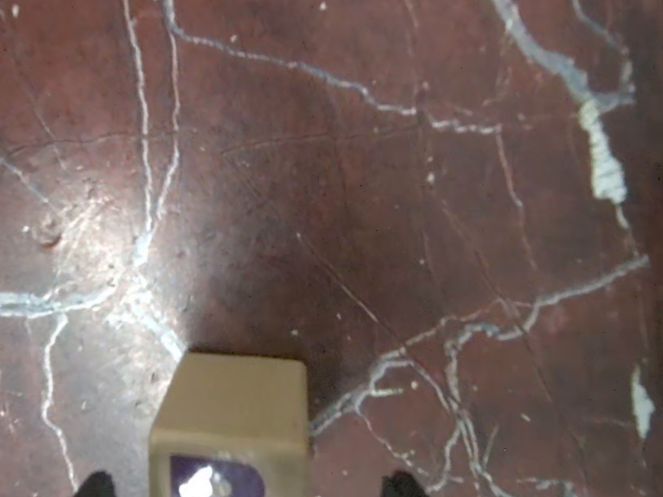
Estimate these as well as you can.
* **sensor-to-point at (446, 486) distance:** 13.5 centimetres
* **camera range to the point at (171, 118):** 10.5 centimetres
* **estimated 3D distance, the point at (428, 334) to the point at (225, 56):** 7.2 centimetres
